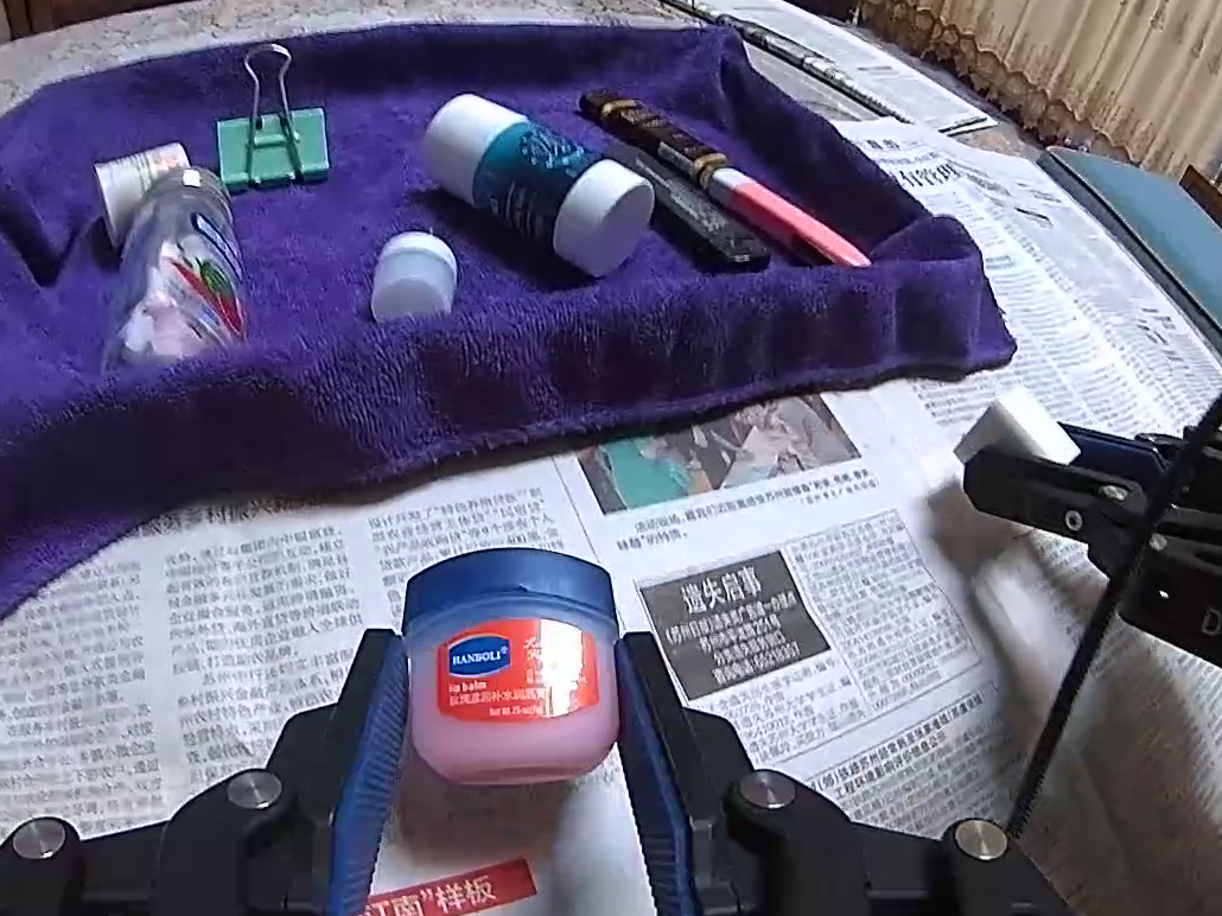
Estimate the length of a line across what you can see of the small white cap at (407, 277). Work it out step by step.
Actual span ~ 2.3 cm
Edge pixels: (373, 277), (458, 277)
Span in pixels = 458 - 373 = 85 px
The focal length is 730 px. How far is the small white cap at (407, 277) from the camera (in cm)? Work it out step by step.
Distance = focal length * actual span / span in pixels = 730 * 2.3 / 85 = 19.8 cm
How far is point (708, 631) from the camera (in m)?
0.164
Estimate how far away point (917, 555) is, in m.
0.184
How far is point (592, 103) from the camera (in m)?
0.302
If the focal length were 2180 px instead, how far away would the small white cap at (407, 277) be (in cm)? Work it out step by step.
Distance = focal length * actual span / span in pixels = 2180 * 2.3 / 85 = 59.0 cm
